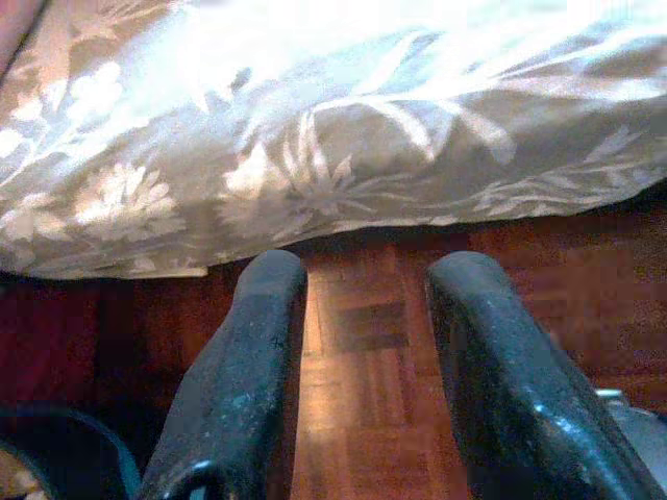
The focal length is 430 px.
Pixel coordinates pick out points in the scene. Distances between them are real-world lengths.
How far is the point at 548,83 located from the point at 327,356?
1.841 feet

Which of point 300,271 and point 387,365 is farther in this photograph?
point 387,365

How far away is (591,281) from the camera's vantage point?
2.123ft

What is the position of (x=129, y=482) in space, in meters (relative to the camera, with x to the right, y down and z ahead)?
(-0.293, 0.334, 0.595)

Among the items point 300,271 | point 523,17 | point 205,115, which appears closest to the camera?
point 300,271

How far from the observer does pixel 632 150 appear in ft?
1.062

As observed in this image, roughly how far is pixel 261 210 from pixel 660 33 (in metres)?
0.312

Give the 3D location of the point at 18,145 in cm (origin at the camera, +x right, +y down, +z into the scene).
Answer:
(-27.3, -9.0, 35.9)

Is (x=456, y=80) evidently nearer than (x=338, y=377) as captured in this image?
Yes

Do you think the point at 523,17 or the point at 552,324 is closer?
the point at 523,17

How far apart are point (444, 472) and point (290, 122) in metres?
0.616

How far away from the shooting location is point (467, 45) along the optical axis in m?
0.287

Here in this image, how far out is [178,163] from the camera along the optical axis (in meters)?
0.341

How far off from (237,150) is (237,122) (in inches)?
0.84

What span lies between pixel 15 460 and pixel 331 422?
467mm

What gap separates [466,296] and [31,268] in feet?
1.749

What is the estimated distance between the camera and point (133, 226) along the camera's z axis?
0.388 m

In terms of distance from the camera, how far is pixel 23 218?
381 millimetres

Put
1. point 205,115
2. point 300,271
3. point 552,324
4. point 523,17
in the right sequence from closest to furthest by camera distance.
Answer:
1. point 300,271
2. point 523,17
3. point 205,115
4. point 552,324

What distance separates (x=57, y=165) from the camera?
14.03 inches

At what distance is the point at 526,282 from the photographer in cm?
66.7

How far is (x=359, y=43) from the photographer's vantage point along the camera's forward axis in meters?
0.301

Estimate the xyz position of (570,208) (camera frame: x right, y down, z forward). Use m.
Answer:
(0.236, -0.041, 0.414)
